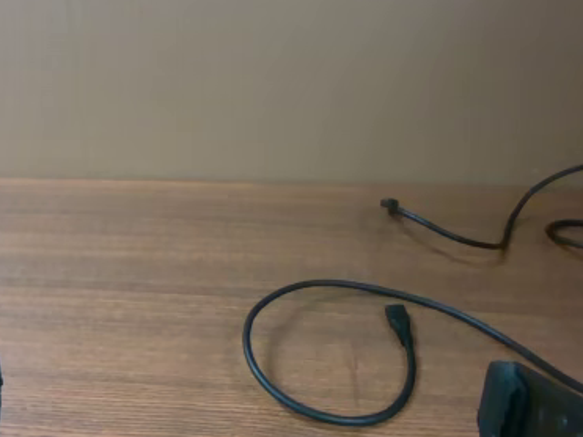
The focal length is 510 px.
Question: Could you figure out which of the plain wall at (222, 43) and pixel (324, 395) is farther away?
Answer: The plain wall at (222, 43), I'd say.

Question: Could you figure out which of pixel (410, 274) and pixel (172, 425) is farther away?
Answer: Pixel (410, 274), I'd say.

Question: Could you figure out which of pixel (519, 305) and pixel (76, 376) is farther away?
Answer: Pixel (519, 305), I'd say.

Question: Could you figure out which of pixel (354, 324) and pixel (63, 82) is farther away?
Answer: Pixel (63, 82), I'd say.

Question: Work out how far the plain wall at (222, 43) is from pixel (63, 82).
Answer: Approximately 193 mm.

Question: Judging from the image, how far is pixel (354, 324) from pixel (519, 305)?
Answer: About 142 mm.

